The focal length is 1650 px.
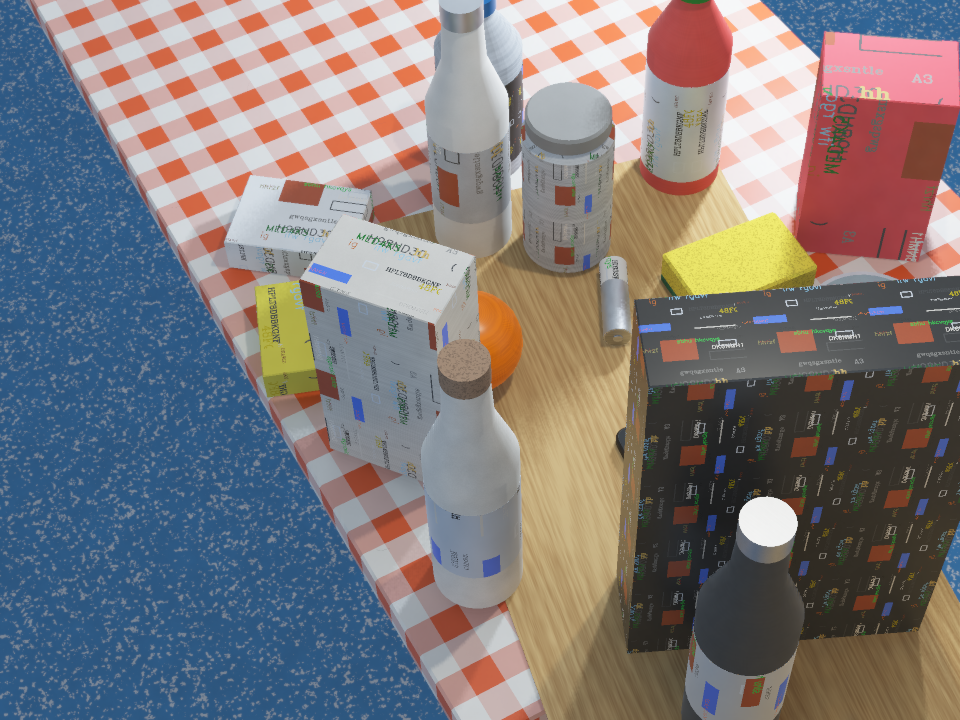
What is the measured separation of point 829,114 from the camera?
3.767 feet

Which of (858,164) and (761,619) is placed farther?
(858,164)

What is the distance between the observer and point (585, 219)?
1.21 metres

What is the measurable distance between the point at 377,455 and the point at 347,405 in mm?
53

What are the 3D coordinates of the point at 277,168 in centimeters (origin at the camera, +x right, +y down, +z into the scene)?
(-16.4, -15.5, 133.6)

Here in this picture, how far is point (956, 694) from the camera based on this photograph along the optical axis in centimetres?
103.8

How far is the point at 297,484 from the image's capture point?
2.25 m

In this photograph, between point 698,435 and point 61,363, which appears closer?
point 698,435

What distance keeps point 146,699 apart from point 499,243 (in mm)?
1038

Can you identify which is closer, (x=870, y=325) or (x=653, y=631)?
(x=870, y=325)

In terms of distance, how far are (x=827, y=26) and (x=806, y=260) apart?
5.424 ft

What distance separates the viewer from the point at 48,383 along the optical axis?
93.10 inches

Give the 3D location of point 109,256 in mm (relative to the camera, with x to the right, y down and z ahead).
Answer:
(-562, -157, 2507)

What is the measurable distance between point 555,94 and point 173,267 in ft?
4.64

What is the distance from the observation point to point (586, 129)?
3.771 ft

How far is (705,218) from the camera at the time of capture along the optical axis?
1286mm

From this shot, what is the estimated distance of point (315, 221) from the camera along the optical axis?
4.130 ft
